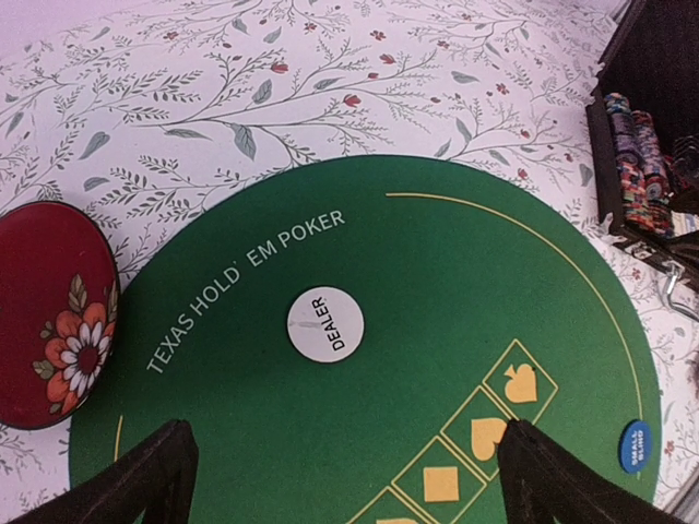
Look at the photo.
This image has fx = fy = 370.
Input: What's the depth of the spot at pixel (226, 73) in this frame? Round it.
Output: Roughly 29cm from the viewpoint.
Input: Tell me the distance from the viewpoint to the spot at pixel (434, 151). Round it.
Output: It's about 29cm away.
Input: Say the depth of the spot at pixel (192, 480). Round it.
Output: Maybe 9cm.
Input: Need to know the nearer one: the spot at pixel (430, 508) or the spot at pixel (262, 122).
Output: The spot at pixel (430, 508) is closest.
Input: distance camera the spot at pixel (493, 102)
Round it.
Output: That's 33cm.
